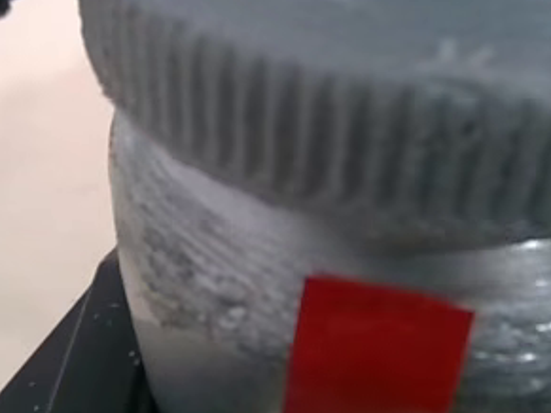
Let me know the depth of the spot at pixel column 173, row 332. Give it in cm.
The z-distance from the camera to the spot at pixel column 173, row 332 is 5.7 centimetres.
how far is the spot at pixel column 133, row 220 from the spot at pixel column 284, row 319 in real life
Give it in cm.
Between the spot at pixel column 284, row 319 and the spot at pixel column 133, row 220, the distance is 1.4 centimetres.
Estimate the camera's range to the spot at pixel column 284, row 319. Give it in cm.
The distance between the lens and the spot at pixel column 284, row 319 is 5.3 centimetres.
